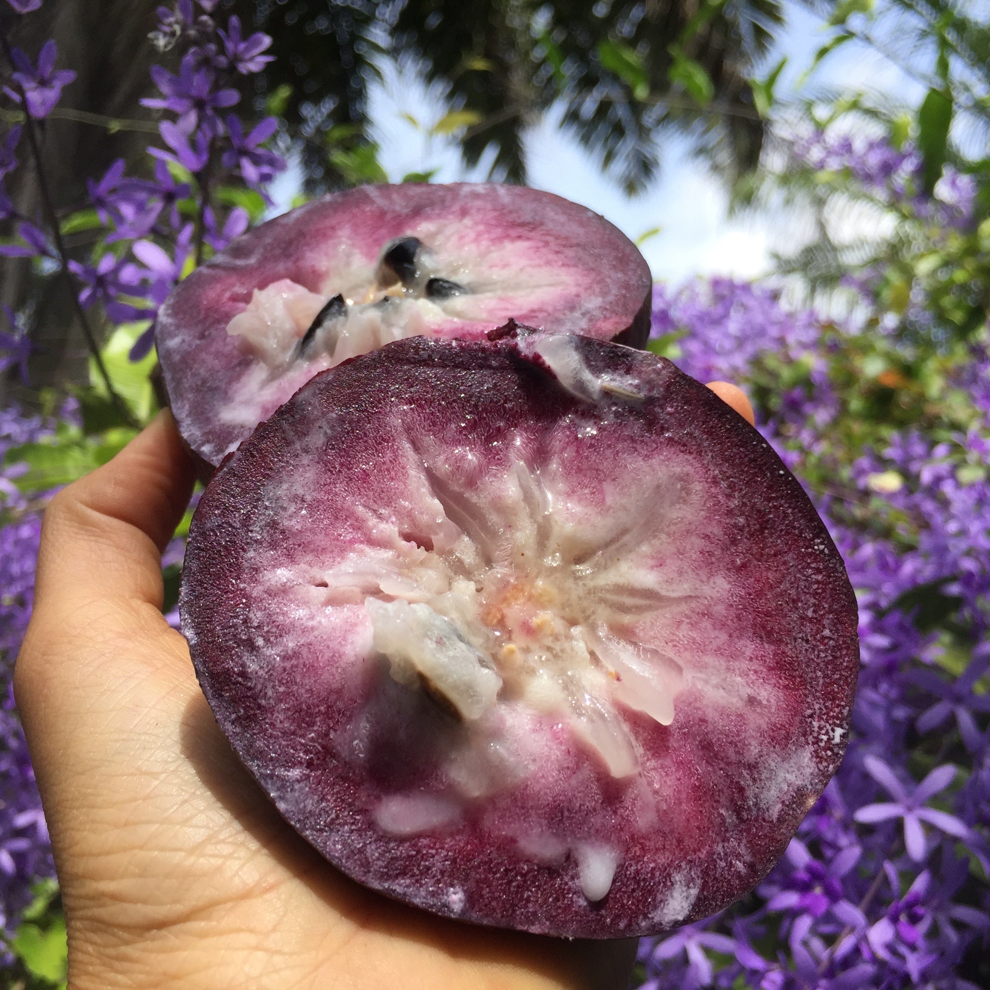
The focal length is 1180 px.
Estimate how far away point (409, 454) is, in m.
0.15
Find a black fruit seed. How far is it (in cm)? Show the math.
Position in the image: (322, 322)
Opposite edges: (296, 356), (343, 296)
Apparent size = sqrt((343 - 296)^2 + (356 - 296)^2) = 76 px
True size: about 1.1 cm
Depth = focal length * true size / apparent size = 1180 * 1.1 / 76 = 17.1 cm
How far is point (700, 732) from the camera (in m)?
0.14
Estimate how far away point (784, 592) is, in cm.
14.4
